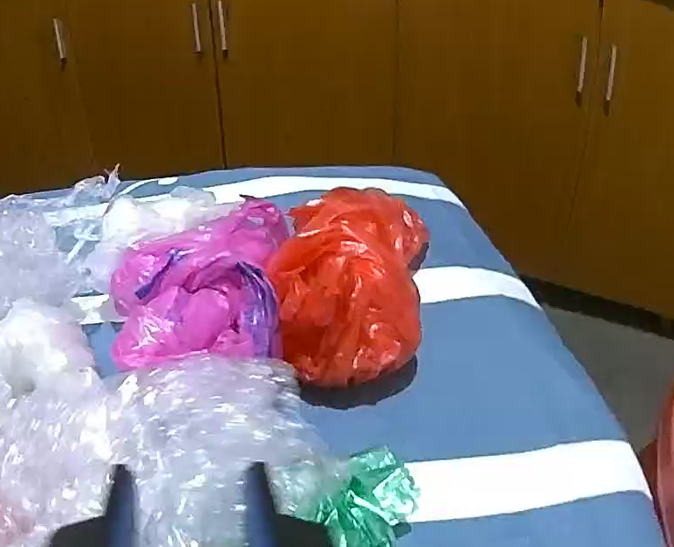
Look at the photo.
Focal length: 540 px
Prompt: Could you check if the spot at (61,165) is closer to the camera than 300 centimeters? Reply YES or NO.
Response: YES.

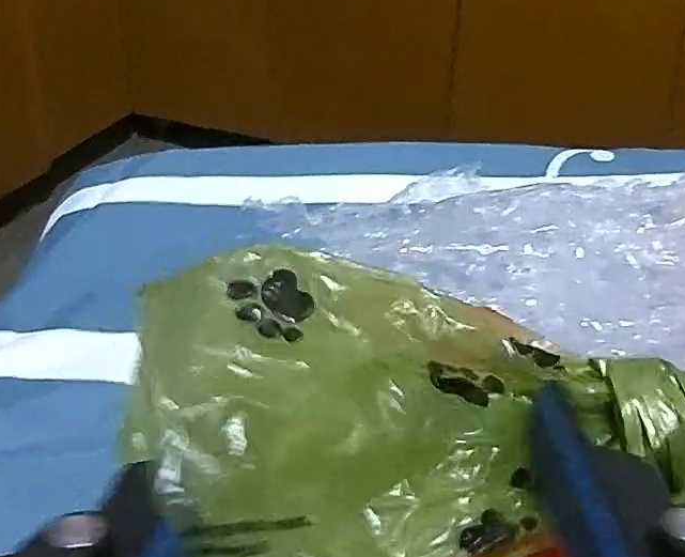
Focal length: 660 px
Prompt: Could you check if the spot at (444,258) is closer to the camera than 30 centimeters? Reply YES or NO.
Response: YES.

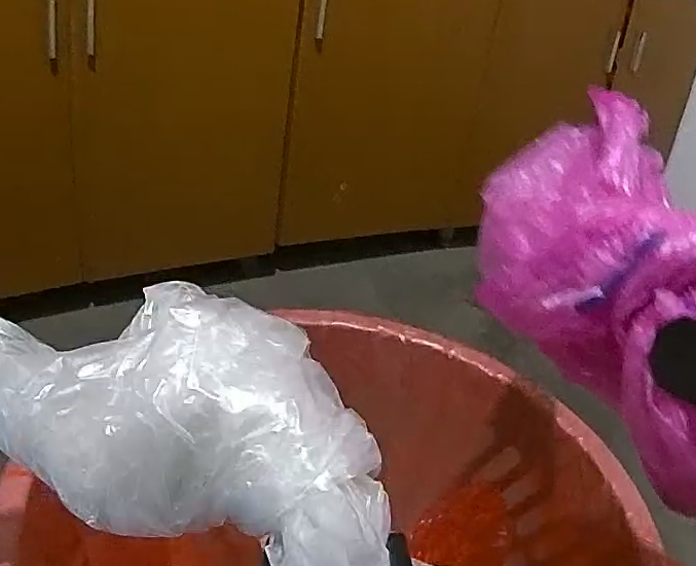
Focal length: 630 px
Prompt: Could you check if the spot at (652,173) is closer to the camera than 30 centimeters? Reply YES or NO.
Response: YES.

